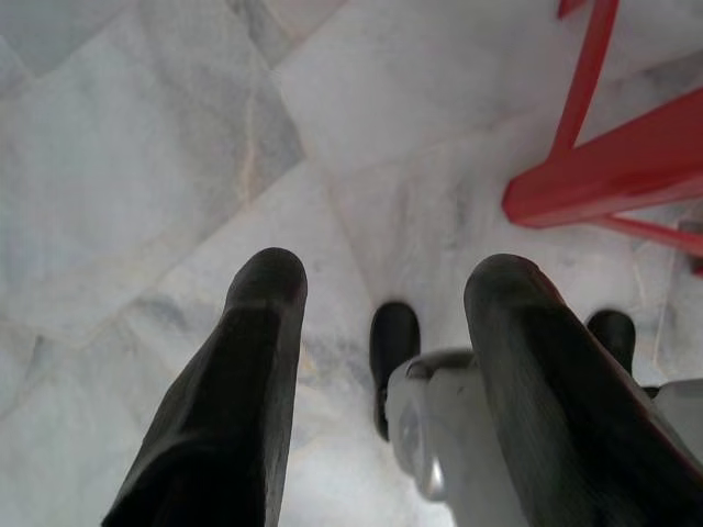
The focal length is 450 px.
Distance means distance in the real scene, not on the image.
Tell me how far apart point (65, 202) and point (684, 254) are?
36.16 inches

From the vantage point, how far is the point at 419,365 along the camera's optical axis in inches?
13.55

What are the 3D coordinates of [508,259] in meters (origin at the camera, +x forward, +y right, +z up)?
(0.102, 0.035, 0.001)

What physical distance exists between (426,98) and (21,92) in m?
0.603

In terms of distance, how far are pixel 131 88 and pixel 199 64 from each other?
10.8 centimetres

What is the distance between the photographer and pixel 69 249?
26.04 inches

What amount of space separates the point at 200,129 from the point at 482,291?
0.642 m

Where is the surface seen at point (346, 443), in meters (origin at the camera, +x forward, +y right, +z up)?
(0.659, -0.016, -0.265)

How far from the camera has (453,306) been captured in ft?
2.128

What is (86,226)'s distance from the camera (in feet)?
2.163

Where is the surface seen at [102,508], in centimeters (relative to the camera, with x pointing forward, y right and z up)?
(67.9, -39.3, -37.6)

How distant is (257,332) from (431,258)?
1.932 feet

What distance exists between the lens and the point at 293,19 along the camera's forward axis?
0.639 metres

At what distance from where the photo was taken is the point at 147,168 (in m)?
0.652

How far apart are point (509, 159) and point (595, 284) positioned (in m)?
0.222

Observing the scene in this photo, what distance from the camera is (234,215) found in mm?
650

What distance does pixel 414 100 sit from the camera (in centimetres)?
63.9

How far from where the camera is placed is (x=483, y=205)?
64.3 cm
